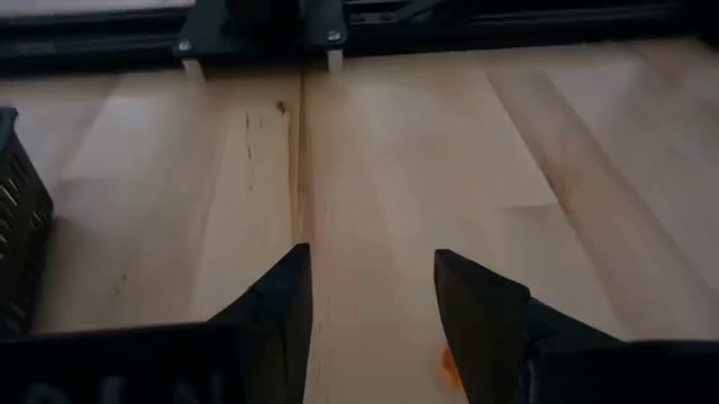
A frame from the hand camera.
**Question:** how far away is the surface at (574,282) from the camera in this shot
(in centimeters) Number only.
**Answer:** 16.1

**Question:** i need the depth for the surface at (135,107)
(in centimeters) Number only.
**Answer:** 25.6

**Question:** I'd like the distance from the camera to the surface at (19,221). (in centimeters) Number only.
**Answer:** 15.3

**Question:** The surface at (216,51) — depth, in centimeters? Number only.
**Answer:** 25.7

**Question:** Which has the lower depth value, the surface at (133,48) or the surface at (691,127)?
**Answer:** surface at (691,127)

